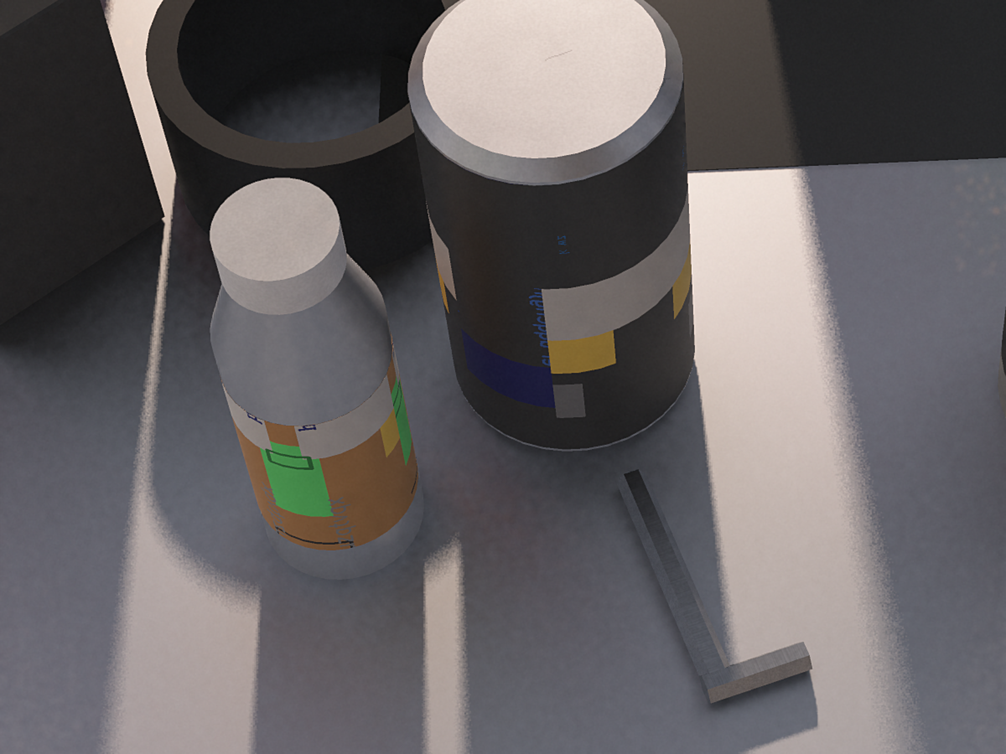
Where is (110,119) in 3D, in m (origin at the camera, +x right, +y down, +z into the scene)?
(-0.107, -0.071, 0.737)

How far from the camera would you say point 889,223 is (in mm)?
757

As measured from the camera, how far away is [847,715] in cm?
67.1

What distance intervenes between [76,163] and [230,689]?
0.155 meters

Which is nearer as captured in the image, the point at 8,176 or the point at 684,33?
the point at 8,176

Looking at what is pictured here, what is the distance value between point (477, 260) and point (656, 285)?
0.048 meters

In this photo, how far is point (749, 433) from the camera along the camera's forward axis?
721 mm

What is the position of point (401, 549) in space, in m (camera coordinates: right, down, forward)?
(-0.027, 0.045, 0.706)

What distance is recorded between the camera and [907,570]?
0.693m

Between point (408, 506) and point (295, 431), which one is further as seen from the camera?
point (408, 506)

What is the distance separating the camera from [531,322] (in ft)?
2.202

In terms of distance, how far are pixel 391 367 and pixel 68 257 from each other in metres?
0.147

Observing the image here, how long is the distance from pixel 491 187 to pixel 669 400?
0.113 metres

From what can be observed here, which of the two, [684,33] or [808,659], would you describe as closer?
[808,659]

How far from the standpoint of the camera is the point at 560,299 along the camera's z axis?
662 millimetres

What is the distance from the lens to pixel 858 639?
683 mm

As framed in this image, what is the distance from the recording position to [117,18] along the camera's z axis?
82.7cm
